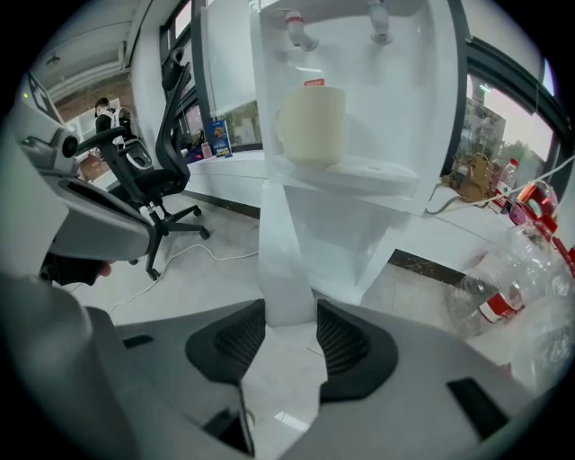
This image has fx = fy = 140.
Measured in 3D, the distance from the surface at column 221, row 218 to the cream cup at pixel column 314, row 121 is 99 cm.
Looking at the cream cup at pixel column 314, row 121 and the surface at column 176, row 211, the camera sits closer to the cream cup at pixel column 314, row 121.
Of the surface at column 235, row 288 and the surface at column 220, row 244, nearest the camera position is the surface at column 235, row 288.
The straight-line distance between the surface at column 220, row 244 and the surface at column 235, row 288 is 32 cm.
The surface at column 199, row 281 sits 56 cm from the camera.
